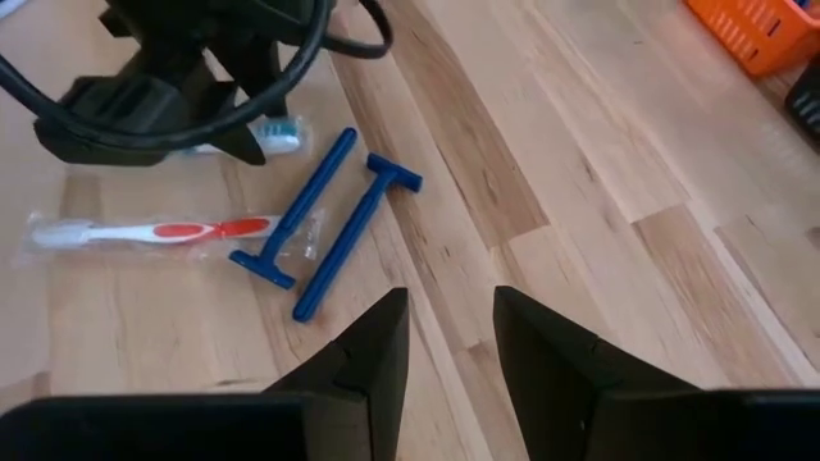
What advance is still needed to bring the fingertips level with the toothbrush at 67,234? Use millimeters. No need to be exact.
147
State the gripper-frame displacement from the fingertips to the orange bin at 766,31. Use millimeters. No need to be exact. Use signs: + is right and down and forward.
(209, -82, 192)
Is the target, the toothbrush at 67,234, left or right of where the fingers are?
left
